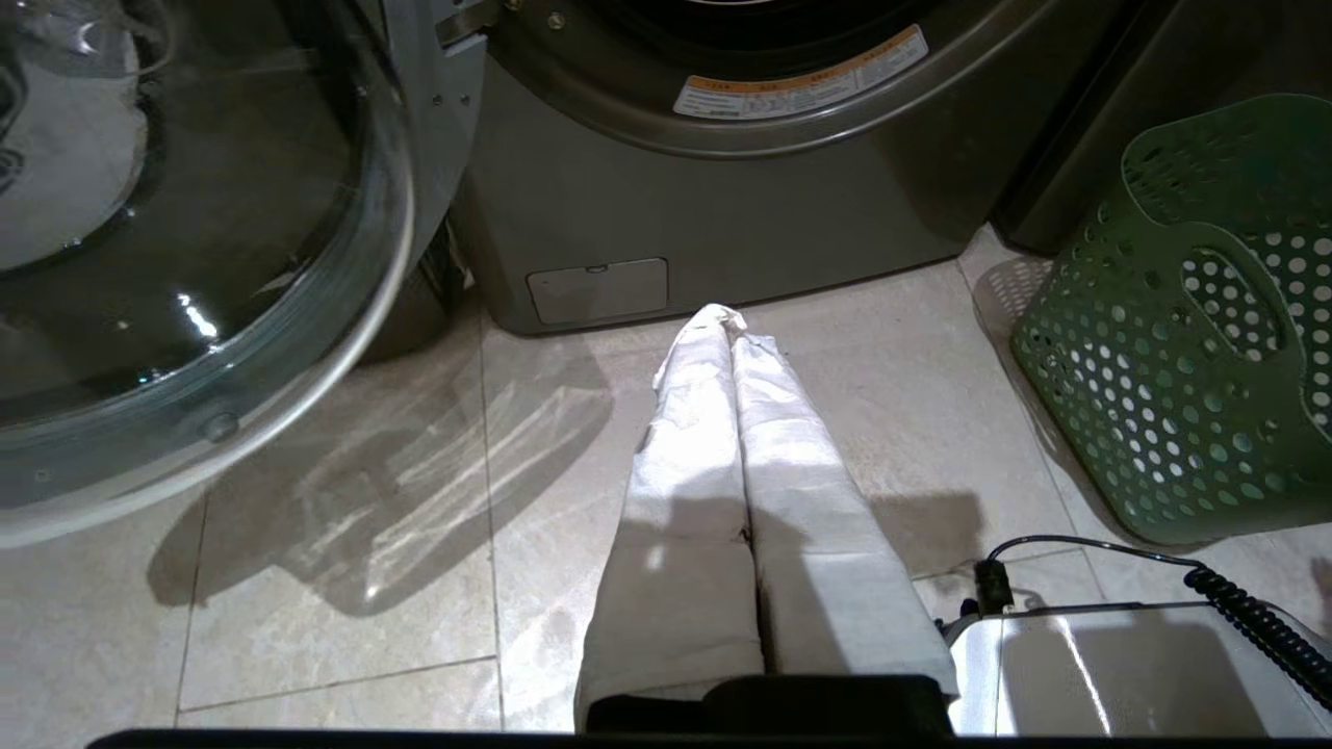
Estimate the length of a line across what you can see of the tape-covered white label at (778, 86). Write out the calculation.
Actual size ~ 24.3 cm
Opposite edges: (675, 110), (927, 52)
Apparent size = sqrt((927 - 675)**2 + (110 - 52)**2) = 259 px
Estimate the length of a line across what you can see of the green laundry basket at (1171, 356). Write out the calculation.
Actual size ~ 43.3 cm
Opposite edges: (1171, 124), (1171, 543)
Apparent size = 543 - 124 = 419 px
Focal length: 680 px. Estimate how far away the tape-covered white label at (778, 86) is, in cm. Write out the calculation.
Depth = focal length * actual size / apparent size = 680 * 24.3 / 259 = 63.8 cm
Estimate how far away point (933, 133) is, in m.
0.693
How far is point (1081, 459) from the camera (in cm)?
82.2
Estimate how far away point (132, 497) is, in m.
0.350
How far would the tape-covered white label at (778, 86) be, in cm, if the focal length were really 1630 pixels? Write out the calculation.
Depth = focal length * actual size / apparent size = 1630 * 24.3 / 259 = 152.9 cm
